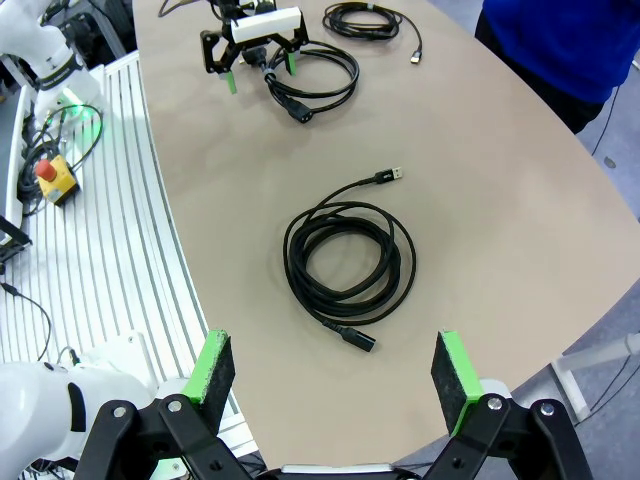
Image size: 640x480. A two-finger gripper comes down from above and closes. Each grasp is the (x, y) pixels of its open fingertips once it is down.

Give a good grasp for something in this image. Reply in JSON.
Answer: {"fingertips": [[361, 253], [430, 251]]}

